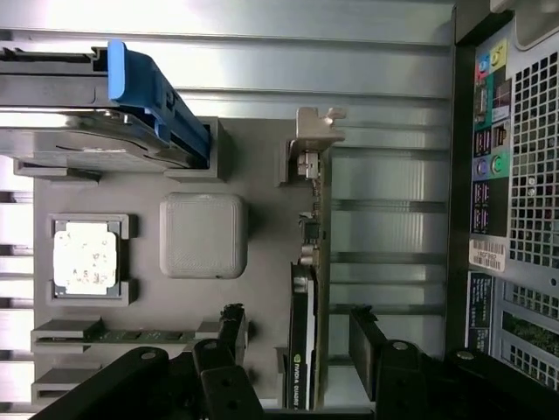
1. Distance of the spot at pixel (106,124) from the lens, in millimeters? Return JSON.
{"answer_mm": 112}
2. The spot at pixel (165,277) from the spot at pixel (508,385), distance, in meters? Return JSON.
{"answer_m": 0.222}
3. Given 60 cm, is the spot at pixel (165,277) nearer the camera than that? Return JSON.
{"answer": true}
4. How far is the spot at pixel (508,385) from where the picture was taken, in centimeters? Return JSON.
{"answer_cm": 8.2}
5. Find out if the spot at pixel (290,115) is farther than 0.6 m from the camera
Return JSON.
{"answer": false}
